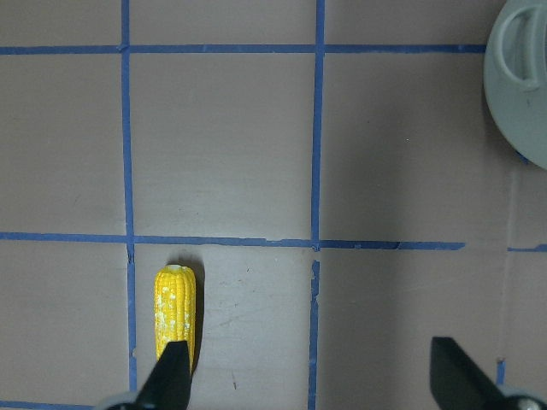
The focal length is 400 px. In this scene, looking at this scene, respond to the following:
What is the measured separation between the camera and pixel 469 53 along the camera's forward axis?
470 mm

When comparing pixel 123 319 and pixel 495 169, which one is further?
pixel 123 319

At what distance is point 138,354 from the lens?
0.53m

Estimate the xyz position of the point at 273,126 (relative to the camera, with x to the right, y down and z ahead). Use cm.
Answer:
(-0.2, -9.9, 49.0)

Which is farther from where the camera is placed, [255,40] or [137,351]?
[137,351]

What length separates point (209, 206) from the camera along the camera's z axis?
504 mm

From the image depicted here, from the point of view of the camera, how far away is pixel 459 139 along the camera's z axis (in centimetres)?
48.0

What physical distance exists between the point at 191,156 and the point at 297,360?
0.30 meters

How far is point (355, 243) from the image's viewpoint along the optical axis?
0.50 m

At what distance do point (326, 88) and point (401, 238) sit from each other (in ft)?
0.68

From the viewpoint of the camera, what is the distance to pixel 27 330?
53.4 cm

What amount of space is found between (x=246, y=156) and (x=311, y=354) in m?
0.27

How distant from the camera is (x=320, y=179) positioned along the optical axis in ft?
1.62

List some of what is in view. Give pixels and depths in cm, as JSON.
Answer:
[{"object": "corn", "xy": [174, 307], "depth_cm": 47.0}]

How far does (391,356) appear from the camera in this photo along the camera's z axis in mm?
512

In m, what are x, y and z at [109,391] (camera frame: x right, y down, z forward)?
(-0.225, 0.252, 0.537)

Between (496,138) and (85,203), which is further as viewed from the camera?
(85,203)

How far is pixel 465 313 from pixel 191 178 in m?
0.39
